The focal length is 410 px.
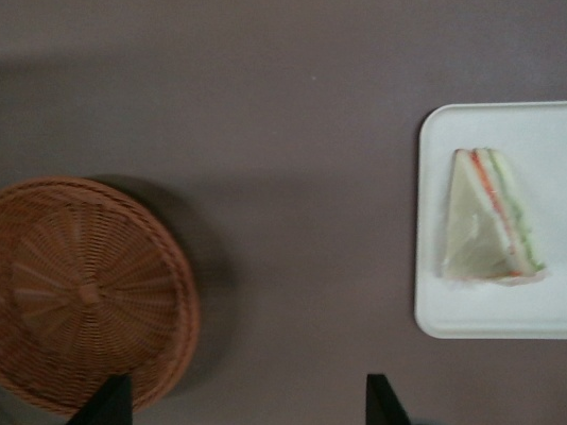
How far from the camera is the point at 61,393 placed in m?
0.508

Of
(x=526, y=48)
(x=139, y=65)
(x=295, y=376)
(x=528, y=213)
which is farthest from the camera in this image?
(x=295, y=376)

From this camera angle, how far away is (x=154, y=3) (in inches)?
17.79

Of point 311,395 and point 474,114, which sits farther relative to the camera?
point 311,395

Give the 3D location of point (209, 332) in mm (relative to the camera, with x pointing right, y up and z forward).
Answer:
(-91, -149, 517)

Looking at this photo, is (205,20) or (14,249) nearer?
(205,20)

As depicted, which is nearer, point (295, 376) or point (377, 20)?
point (377, 20)

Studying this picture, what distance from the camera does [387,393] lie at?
122mm

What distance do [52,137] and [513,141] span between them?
52.2 centimetres

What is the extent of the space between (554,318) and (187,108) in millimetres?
481

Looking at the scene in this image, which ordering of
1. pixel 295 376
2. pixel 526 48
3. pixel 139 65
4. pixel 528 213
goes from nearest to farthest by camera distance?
pixel 526 48 < pixel 528 213 < pixel 139 65 < pixel 295 376

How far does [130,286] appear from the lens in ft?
1.655

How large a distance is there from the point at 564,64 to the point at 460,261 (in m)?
0.232

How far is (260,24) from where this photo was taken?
44.1 centimetres

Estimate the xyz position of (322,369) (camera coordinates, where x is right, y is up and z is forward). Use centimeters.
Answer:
(4.8, -19.4, 50.7)

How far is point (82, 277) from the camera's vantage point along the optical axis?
0.514 m

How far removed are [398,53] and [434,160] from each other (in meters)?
0.120

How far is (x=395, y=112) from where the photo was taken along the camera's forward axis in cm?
43.9

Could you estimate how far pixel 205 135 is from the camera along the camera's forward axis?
47.2 centimetres

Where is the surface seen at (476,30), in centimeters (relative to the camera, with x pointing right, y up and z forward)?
(19.9, 18.8, 41.2)

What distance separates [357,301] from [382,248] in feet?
0.234

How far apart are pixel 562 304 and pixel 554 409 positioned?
13.7 cm

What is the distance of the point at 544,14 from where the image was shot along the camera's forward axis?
401 mm
